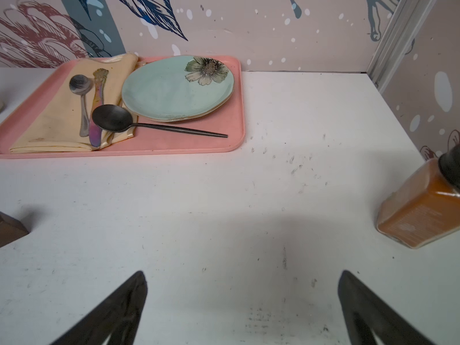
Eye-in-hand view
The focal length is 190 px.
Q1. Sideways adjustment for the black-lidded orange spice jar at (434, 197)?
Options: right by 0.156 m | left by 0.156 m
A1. right by 0.156 m

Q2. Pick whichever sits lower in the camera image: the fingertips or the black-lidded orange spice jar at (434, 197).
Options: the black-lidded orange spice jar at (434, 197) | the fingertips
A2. the fingertips

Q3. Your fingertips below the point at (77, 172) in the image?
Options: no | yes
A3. yes

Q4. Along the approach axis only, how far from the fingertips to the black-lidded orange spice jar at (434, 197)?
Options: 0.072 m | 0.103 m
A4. 0.072 m

